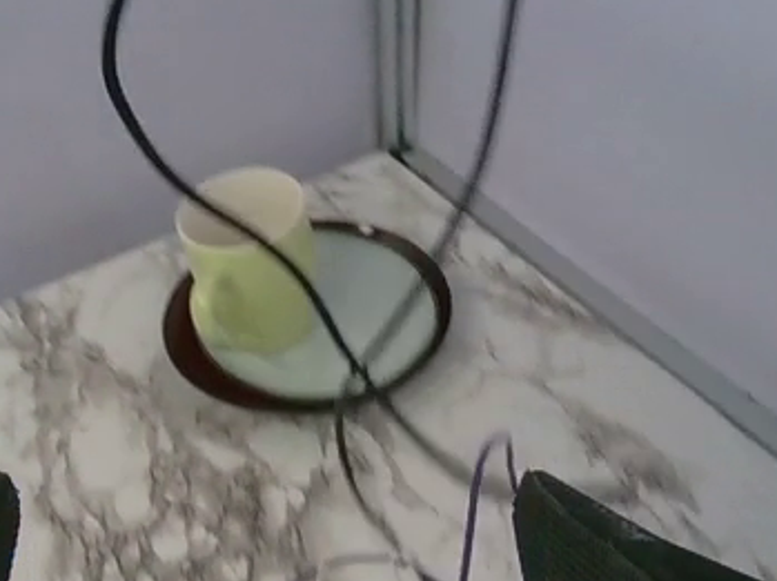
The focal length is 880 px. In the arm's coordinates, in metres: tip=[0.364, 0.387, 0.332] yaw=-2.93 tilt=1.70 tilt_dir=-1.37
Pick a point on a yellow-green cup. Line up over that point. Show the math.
Yellow-green cup: at (248, 303)
Where the gripper would land: below the image
Offset right in the image ≈ -0.041 m
Offset up in the image ≈ 0.340 m
Image right, in the arm's axes = (cos(yaw), sin(yaw)) = (cos(-2.93), sin(-2.93)) = (-0.978, -0.210)
Image up, in the arm's axes = (-sin(yaw), cos(yaw)) = (0.210, -0.978)
Move = offset right × image right + offset up × image up = -0.041 × (-0.978, -0.210) + 0.340 × (0.210, -0.978) = (0.111, -0.324) m
New position = tip + move = (0.364, 0.387) + (0.111, -0.324) = (0.475, 0.063) m
Distance to move = √(0.111² + (-0.324)²) = 0.342 m
Lined up before moving (within 0.02 m)? 0.342 ≥ 0.02, so no
